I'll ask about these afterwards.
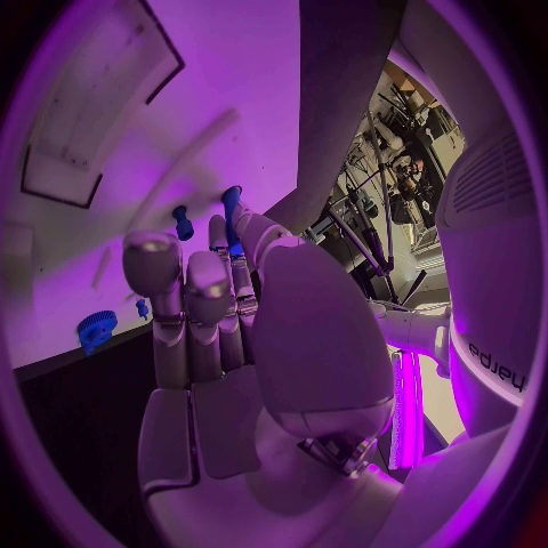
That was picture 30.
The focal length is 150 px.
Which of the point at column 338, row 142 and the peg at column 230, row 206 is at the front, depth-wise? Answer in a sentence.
Pretty sure it's the peg at column 230, row 206.
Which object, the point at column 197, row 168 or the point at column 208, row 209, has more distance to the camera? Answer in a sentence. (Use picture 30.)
It's the point at column 208, row 209.
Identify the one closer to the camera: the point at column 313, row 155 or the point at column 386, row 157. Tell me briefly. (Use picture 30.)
Looks like the point at column 313, row 155.
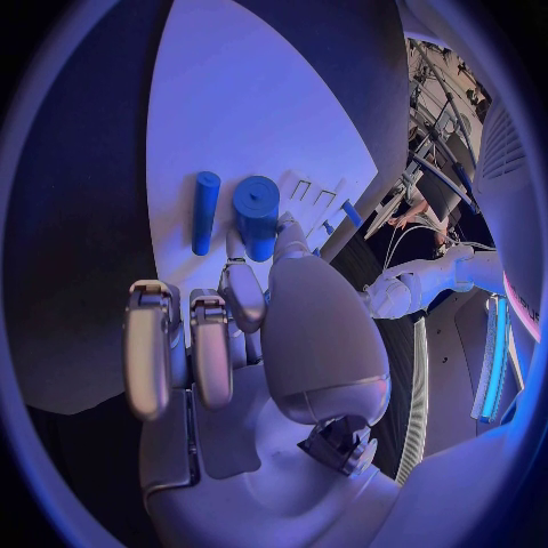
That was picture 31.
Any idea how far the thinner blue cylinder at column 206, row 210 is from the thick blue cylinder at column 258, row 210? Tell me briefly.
About 34 mm apart.
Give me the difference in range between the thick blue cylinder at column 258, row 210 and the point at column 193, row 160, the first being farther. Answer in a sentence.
The thick blue cylinder at column 258, row 210 is 26 mm farther back.
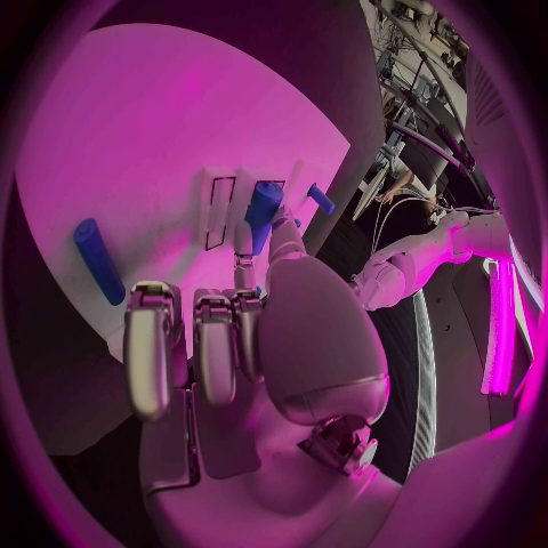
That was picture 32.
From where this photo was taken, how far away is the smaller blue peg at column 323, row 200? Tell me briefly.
Roughly 202 mm from the viewpoint.
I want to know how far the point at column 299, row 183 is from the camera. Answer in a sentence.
I'd estimate 185 mm.
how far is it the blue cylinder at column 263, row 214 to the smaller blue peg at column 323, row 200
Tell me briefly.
120 mm or so.
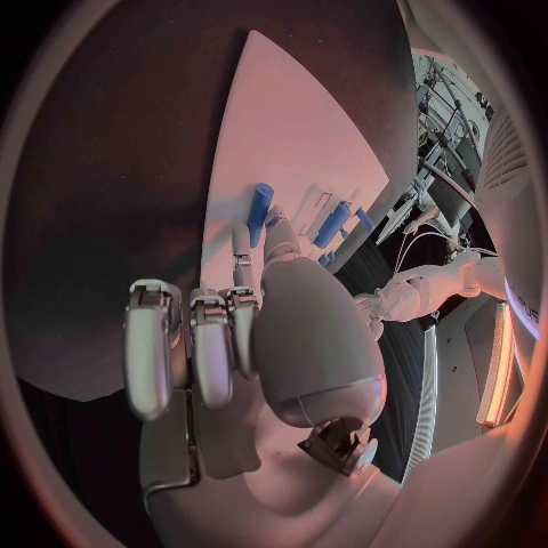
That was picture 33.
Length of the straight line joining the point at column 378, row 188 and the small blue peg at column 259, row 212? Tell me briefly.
About 313 mm, straight-line.
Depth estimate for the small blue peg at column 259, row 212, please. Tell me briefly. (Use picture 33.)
Close to 119 mm.
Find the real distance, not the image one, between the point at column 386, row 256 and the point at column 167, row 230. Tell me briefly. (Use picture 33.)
Around 2661 mm, point to point.
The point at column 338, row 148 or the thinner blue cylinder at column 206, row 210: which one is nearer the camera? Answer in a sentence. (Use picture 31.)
The thinner blue cylinder at column 206, row 210 is closer.
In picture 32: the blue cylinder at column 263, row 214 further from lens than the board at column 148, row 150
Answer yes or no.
Yes.
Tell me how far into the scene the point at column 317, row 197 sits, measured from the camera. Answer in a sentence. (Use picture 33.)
The depth is 154 mm.
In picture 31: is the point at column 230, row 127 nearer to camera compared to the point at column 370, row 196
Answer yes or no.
Yes.
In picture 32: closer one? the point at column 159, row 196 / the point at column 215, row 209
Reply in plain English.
The point at column 159, row 196, by the look of it.
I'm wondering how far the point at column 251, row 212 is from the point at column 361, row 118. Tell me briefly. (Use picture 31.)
Roughly 163 mm in a straight line.
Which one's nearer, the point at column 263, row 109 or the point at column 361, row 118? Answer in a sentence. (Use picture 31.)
Pretty sure it's the point at column 263, row 109.
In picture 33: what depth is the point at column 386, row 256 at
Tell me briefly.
Approximately 1963 mm.
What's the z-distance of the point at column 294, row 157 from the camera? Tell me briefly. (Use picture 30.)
Close to 161 mm.
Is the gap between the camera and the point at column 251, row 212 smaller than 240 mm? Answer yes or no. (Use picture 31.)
Yes.
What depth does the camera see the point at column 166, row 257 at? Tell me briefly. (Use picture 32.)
108 mm, roughly.
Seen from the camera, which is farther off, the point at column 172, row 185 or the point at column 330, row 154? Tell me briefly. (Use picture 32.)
Looks like the point at column 330, row 154.
